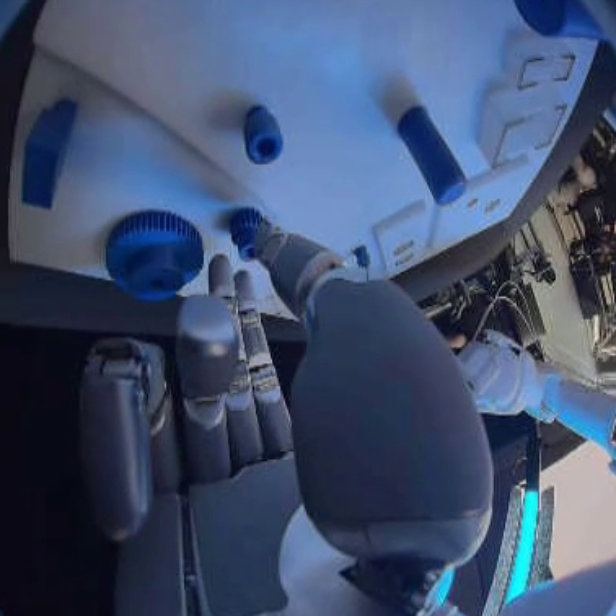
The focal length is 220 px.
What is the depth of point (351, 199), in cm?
14.5
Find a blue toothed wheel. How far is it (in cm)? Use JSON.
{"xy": [154, 253], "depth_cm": 10.3}
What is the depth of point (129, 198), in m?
0.084
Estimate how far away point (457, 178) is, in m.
0.073
